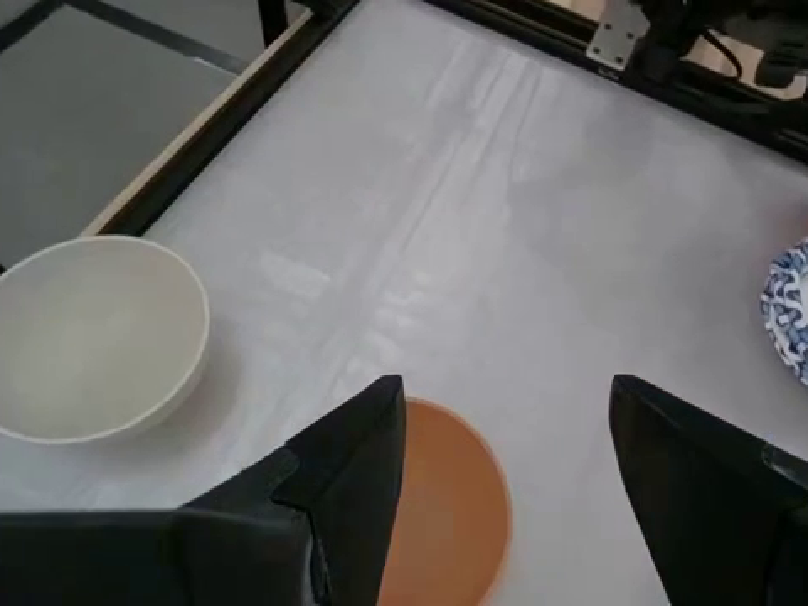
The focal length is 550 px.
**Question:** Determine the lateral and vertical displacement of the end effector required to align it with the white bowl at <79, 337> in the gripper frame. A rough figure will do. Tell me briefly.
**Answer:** It's 0.29m left and 0.10m down in the gripper's frame.

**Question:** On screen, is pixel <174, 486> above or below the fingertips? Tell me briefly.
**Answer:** Pixel <174, 486> appears below the fingertips in the photo.

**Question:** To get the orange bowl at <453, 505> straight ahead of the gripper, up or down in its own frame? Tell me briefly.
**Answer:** Go down.

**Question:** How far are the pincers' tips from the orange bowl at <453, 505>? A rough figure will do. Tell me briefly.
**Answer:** I'd put it at 0.30m.

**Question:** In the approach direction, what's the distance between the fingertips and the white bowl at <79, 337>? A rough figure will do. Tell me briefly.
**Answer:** It's 0.28m.

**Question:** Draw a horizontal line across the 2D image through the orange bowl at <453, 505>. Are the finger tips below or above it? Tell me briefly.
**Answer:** In the 2D image, the finger tips are above the orange bowl at <453, 505>.

